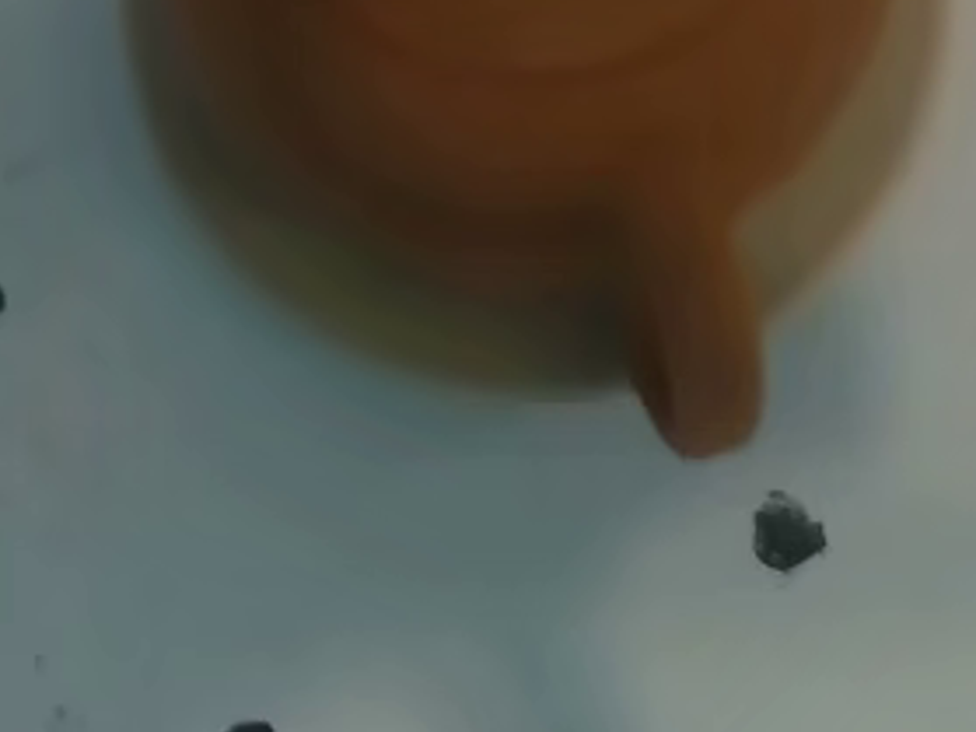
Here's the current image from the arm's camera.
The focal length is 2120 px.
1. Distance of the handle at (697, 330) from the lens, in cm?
23.8 cm, roughly.
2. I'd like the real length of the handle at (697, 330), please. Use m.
I'd put the handle at (697, 330) at 0.031 m.
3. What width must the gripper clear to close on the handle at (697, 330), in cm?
Something like 1.5 cm.
